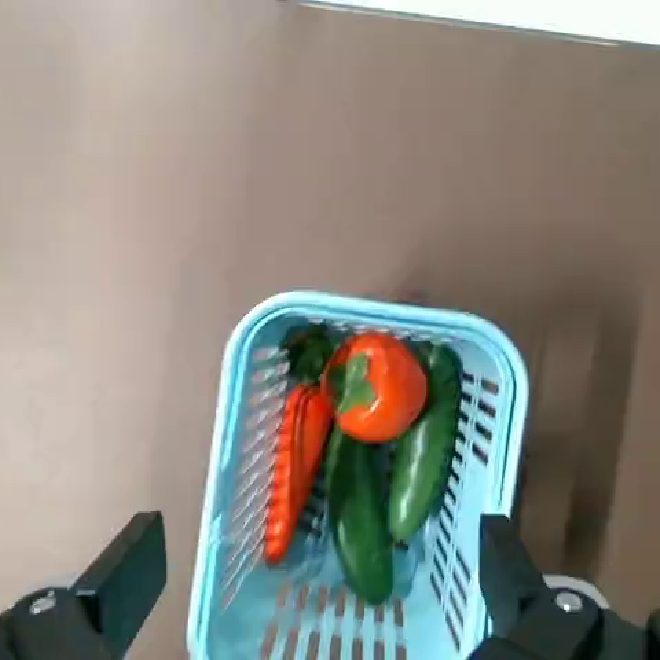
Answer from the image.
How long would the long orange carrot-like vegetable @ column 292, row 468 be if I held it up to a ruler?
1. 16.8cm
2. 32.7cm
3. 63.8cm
1. 16.8cm
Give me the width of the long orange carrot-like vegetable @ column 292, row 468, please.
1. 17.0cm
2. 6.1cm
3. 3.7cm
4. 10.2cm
3. 3.7cm
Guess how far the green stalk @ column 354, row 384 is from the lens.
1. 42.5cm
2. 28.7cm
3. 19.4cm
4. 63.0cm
1. 42.5cm
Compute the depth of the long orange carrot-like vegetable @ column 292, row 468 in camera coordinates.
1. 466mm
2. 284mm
1. 466mm
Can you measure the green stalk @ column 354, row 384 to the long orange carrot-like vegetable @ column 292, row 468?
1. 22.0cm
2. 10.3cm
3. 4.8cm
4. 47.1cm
2. 10.3cm
